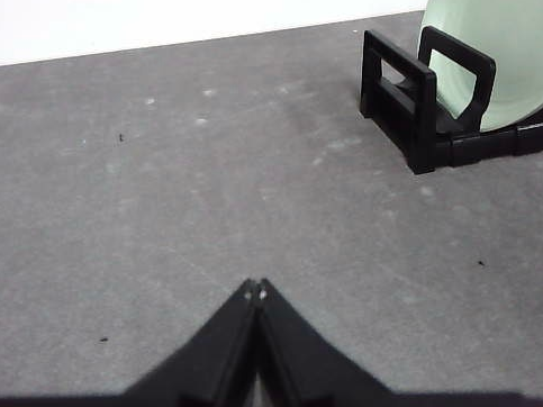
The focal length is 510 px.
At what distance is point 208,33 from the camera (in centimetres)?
71.6

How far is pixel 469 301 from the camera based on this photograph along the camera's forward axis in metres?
0.280

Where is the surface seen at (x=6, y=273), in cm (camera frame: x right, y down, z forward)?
(-16.8, 4.4, 32.1)

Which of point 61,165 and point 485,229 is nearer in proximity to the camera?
point 485,229

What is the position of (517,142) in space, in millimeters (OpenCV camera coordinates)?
(188, -47, 398)

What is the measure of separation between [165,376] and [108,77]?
585 mm

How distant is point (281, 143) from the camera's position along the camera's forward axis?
446 millimetres

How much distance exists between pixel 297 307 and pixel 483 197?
0.164m

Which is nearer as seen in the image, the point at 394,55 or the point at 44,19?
the point at 394,55

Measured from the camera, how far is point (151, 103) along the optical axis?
1.757 ft

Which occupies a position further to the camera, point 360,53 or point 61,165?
point 360,53

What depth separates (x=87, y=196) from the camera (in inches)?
15.39

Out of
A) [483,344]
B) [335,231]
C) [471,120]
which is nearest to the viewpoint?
[483,344]

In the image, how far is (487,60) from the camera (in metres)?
0.367

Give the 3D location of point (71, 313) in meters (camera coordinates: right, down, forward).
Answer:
(-0.114, 0.063, 0.290)

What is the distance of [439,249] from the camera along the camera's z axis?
1.042 feet

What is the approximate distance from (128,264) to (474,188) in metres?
0.245

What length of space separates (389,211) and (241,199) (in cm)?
10.6

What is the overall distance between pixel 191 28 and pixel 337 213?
0.462 meters

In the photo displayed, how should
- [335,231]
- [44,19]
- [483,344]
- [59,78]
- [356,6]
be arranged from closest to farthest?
[483,344] < [335,231] < [59,78] < [44,19] < [356,6]

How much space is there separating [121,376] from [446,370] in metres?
0.157

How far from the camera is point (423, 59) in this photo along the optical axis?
455 millimetres

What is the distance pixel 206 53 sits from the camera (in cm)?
65.9
